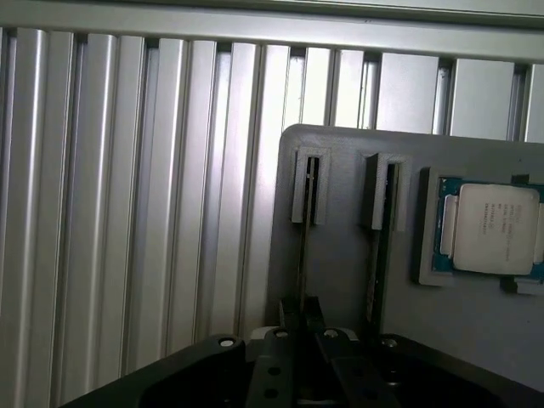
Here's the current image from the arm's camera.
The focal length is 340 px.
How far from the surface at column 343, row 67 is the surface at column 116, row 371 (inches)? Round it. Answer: Approximately 8 in
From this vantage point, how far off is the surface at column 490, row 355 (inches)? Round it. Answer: Approximately 7 in
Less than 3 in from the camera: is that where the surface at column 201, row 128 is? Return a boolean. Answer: False
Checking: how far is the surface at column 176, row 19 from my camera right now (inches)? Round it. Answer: Approximately 7 in
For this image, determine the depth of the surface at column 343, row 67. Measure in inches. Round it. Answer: Approximately 7 in
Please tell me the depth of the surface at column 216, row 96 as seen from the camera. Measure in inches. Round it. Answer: Approximately 7 in
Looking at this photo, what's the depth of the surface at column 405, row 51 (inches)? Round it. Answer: Approximately 7 in
